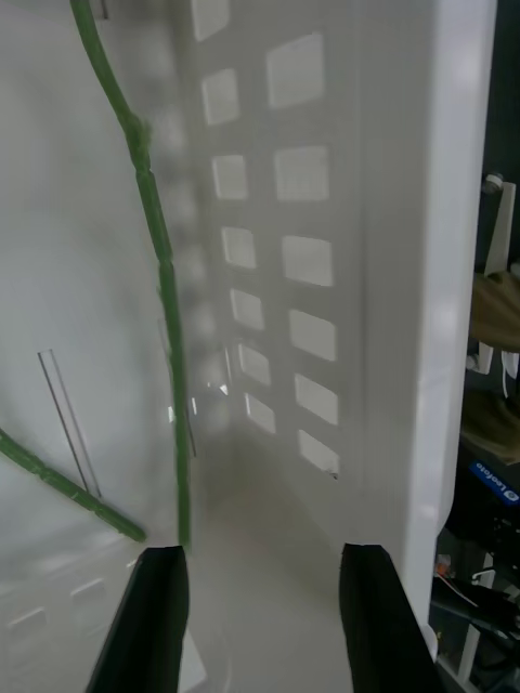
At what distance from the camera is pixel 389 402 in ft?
0.42

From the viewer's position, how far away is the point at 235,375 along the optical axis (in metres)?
0.19

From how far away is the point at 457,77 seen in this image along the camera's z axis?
3.42 inches

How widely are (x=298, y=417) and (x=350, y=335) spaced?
0.05 metres

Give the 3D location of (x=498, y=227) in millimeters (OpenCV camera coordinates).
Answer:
(802, -395, 1385)

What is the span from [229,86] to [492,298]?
124.5 cm

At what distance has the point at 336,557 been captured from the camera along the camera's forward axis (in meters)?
0.18

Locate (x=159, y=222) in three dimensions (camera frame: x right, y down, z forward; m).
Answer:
(-0.036, -0.048, 0.162)

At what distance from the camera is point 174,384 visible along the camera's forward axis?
184mm

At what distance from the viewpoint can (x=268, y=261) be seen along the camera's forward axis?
152mm

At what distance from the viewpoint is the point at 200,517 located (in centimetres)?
20.9

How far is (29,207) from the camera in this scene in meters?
0.14

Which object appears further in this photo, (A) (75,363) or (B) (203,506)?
(B) (203,506)

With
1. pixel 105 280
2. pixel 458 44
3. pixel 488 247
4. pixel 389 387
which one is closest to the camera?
pixel 458 44

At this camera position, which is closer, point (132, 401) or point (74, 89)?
point (74, 89)

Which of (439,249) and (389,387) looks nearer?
(439,249)

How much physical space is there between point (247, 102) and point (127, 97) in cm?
4.4

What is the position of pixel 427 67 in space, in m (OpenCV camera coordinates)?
(0.035, -0.057, 0.085)

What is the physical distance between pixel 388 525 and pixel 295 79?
14.1cm

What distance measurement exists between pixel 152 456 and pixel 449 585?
0.49m

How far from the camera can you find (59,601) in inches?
7.32

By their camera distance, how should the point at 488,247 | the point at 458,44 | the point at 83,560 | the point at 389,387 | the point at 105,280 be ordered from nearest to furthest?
the point at 458,44 → the point at 389,387 → the point at 105,280 → the point at 83,560 → the point at 488,247

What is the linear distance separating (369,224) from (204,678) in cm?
16.9
